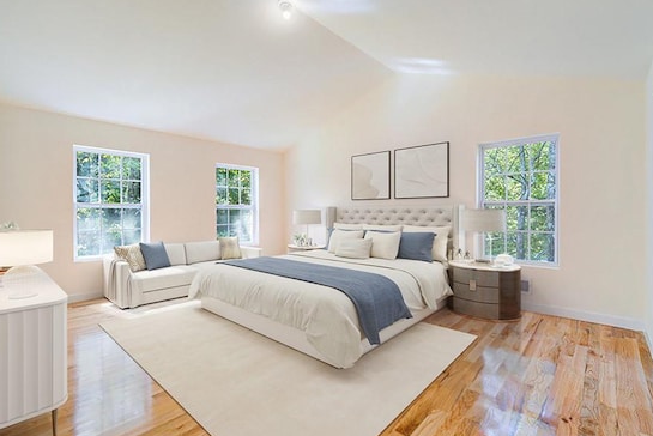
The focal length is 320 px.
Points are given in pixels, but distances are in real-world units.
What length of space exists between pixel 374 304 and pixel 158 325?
7.82 ft

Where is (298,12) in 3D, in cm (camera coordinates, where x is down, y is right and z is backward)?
(-208, -27, -327)

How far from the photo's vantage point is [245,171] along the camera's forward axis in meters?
6.37

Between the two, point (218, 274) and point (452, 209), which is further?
point (452, 209)

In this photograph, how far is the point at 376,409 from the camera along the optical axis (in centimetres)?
196

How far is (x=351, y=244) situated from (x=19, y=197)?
13.2 ft

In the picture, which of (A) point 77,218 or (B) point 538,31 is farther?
(A) point 77,218

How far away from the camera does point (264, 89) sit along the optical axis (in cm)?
449

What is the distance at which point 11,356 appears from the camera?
1677mm

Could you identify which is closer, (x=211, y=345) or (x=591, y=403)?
(x=591, y=403)

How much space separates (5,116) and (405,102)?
5037mm

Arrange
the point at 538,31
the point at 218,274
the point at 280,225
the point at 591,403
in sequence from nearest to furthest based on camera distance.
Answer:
the point at 591,403, the point at 538,31, the point at 218,274, the point at 280,225

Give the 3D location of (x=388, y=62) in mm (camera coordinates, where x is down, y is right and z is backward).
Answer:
(-2066, 846, -4226)

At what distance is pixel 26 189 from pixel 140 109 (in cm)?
162

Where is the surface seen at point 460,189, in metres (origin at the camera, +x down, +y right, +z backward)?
(-0.38, 1.83, -4.25)

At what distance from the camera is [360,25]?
3.09 m

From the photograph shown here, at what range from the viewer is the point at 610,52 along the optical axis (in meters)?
2.48

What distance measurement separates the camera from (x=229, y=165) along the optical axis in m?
6.03

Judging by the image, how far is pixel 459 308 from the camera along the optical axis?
12.1 ft

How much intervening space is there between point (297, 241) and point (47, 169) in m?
3.55

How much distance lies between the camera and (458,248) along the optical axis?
13.6 feet

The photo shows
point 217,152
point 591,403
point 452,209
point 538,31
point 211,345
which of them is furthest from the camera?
point 217,152

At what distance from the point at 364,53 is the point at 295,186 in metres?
3.08
